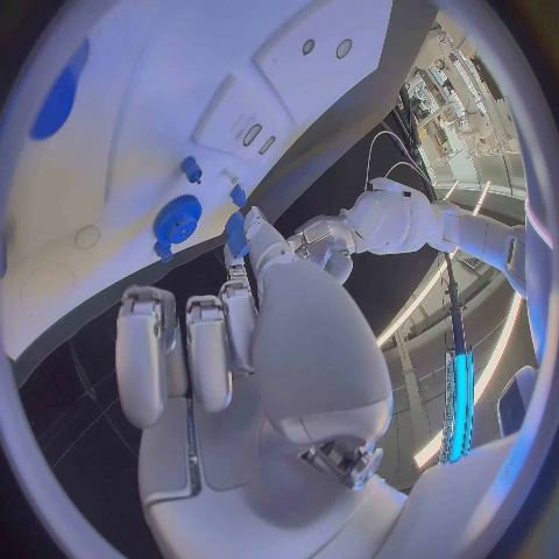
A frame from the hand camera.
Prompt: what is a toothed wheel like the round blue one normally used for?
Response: passing rotation between moving parts

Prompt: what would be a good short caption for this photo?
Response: robot hand working with small blue parts

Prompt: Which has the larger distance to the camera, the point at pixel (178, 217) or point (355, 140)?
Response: Point (355, 140).

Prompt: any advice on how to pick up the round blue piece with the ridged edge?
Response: grip it gently by its rim

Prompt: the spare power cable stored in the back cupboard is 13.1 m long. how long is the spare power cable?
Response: the spare power cable is 13.1 m long.

